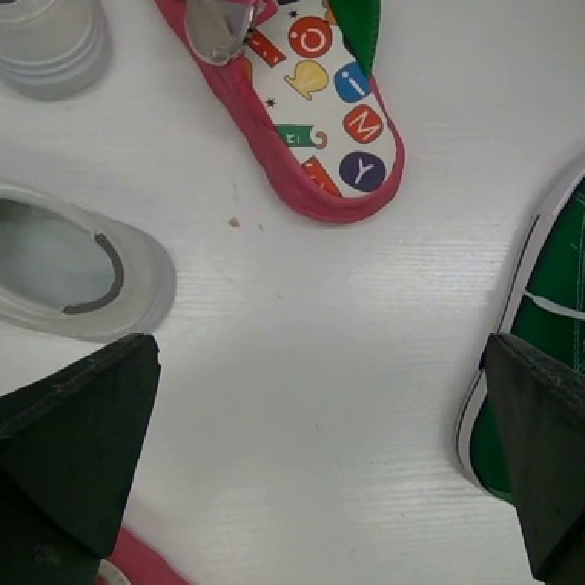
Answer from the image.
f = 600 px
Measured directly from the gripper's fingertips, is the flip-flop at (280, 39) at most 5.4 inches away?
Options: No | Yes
No
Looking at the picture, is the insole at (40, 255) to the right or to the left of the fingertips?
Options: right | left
left
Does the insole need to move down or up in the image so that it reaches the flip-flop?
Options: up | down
up
